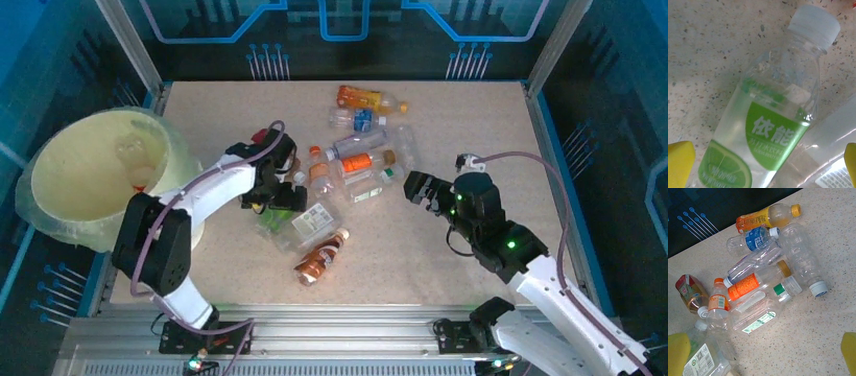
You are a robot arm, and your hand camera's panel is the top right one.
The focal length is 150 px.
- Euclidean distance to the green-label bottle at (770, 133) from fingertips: 1.0 centimeters.
